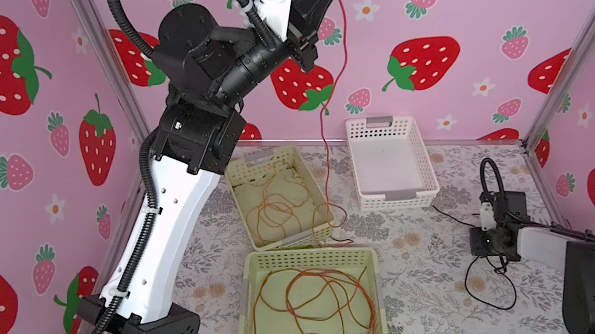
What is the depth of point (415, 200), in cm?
104.5
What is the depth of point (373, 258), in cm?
89.8
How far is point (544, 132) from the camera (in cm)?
121.1
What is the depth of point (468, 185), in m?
1.140
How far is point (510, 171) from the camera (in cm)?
117.6
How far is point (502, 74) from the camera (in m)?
1.095
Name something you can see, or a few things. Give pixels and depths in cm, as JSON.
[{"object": "small green basket", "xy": [280, 201], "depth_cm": 109.4}]
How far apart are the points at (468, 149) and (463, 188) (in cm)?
15.9
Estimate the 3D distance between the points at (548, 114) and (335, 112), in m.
0.621
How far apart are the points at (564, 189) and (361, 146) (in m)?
0.582
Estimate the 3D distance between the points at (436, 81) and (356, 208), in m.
0.417
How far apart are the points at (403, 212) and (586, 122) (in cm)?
51.5
